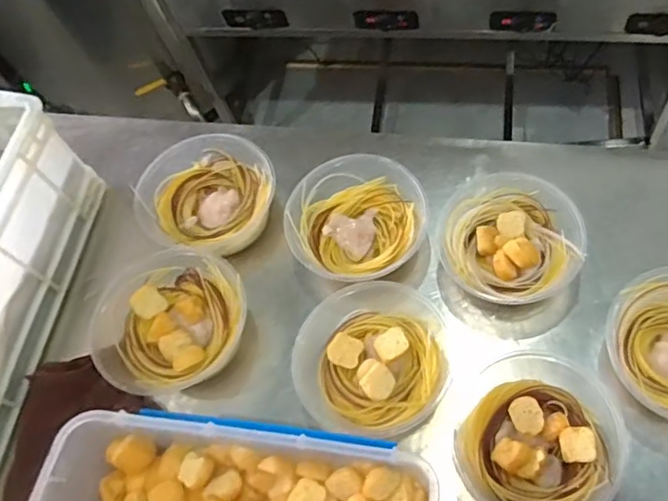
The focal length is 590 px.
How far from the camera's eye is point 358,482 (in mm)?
557

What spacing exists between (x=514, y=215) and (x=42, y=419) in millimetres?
596

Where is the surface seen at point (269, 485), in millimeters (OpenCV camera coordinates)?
(-59, 234, 618)

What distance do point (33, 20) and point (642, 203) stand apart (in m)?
1.540

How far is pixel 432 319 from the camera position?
25.97 inches

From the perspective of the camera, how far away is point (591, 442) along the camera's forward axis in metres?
0.551

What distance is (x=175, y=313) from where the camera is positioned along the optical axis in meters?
0.745

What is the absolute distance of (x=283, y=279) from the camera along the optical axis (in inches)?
30.62

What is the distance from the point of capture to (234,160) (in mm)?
812

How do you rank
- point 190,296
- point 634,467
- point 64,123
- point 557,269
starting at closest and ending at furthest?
1. point 634,467
2. point 557,269
3. point 190,296
4. point 64,123

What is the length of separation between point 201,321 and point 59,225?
0.228 metres

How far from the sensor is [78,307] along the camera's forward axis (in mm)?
844

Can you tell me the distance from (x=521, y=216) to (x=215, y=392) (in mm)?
415

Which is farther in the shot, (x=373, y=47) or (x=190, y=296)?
(x=373, y=47)

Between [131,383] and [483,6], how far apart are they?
1.014 metres

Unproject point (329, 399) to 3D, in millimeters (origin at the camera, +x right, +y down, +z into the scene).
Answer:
(0, 159, 651)

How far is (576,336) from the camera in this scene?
0.677m

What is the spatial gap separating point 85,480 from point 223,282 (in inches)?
9.21

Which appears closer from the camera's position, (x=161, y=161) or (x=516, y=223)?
(x=516, y=223)

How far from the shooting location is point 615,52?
1.650 metres

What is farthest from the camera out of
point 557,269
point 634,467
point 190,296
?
point 190,296

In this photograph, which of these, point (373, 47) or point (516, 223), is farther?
point (373, 47)

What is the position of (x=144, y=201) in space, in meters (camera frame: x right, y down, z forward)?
(-0.227, -0.062, 0.789)
